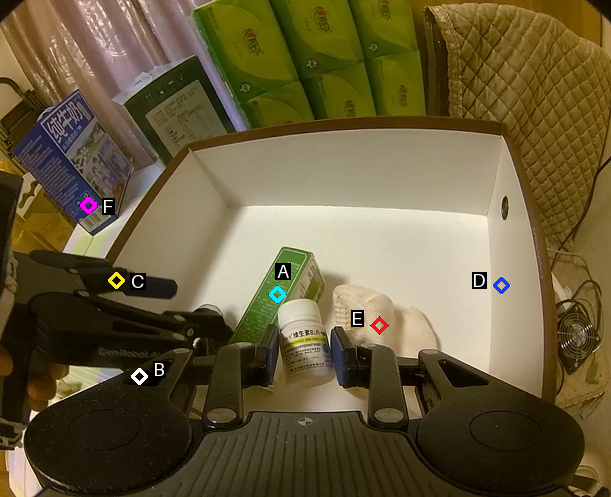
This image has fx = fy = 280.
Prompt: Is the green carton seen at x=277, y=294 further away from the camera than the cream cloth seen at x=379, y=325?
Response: Yes

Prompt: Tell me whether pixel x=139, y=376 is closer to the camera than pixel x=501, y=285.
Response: Yes

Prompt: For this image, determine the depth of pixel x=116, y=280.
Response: 19.5 cm

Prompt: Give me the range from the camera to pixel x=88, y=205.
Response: 45.2 cm

